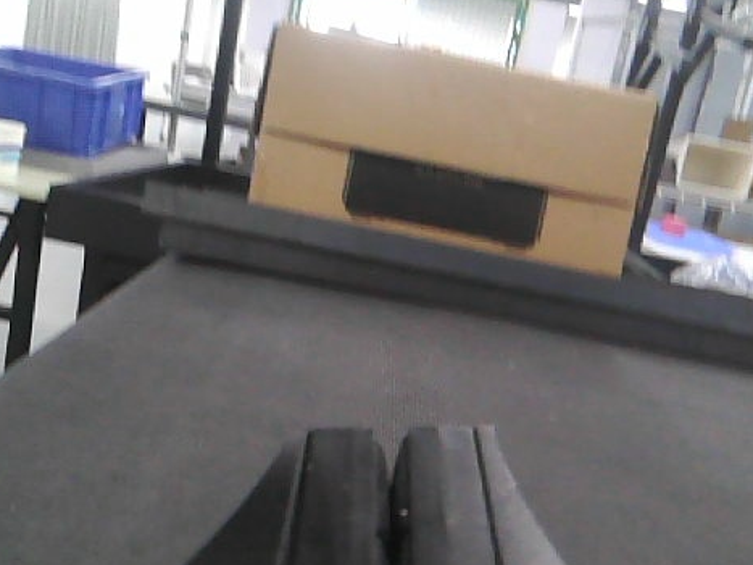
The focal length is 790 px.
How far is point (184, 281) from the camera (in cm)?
86.1
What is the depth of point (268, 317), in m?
0.79
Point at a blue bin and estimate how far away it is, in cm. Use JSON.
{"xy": [81, 107], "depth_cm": 138.9}
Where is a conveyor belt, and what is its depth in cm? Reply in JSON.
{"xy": [726, 507], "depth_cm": 56.4}
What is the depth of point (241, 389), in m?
0.61
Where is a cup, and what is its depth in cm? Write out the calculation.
Pixel: (5, 134)
Edge pixels: (5, 120), (5, 173)
Apparent size = 173 − 120 = 53 px
Real size ≈ 8.8 cm
Distance from the camera = focal length × real size ÷ apparent size = 790 × 8.8 ÷ 53 = 131.2 cm
